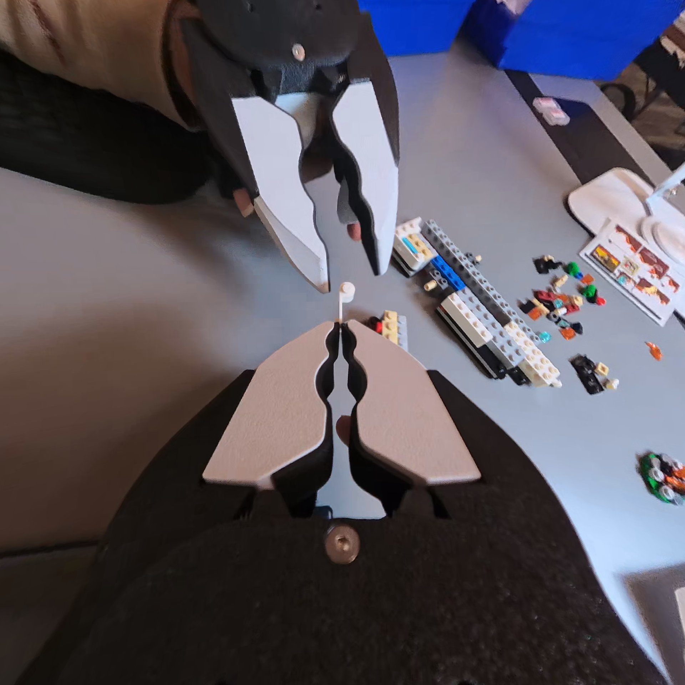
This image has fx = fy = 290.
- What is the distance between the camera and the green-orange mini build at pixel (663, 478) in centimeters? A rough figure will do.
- 20 centimetres
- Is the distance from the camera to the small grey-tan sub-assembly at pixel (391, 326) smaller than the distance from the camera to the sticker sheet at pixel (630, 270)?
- yes
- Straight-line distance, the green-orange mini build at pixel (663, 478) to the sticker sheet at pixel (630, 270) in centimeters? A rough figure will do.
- 20 centimetres
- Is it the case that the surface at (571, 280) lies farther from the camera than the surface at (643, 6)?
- no
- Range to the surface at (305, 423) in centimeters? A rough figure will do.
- 8 centimetres
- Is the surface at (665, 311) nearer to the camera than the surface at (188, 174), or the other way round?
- the surface at (188, 174)
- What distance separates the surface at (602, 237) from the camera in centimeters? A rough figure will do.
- 30 centimetres
